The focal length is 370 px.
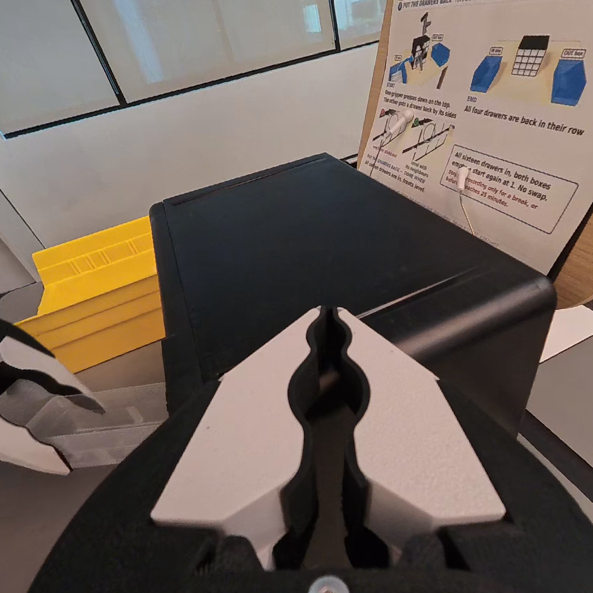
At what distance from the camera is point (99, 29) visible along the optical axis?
2500 mm

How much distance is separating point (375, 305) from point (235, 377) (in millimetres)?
81

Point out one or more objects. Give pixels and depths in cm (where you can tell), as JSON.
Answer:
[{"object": "drawer", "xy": [103, 430], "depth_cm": 31.3}, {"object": "yellow bin", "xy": [99, 282]}, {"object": "instruction board", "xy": [562, 68], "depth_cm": 23.9}, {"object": "cabinet", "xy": [323, 254], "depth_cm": 20.2}]

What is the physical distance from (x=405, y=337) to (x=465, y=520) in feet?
0.283

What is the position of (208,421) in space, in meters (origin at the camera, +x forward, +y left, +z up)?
(0.083, 0.019, -0.029)

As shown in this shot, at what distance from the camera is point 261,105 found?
2889 millimetres

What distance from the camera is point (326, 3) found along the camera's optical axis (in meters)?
2.808

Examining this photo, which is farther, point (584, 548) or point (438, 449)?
point (438, 449)

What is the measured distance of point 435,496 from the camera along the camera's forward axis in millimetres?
61

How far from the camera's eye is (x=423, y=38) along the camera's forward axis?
1.184 ft

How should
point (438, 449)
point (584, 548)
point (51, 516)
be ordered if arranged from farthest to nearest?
point (51, 516)
point (438, 449)
point (584, 548)

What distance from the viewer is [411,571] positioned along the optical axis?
47mm

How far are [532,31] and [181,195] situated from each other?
0.913ft

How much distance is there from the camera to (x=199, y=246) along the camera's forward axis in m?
0.242

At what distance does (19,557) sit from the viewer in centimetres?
32.8

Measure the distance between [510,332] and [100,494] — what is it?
0.152 m

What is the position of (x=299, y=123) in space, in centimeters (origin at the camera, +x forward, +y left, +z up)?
(302.1, -5.1, 127.8)

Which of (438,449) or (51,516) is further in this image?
(51,516)
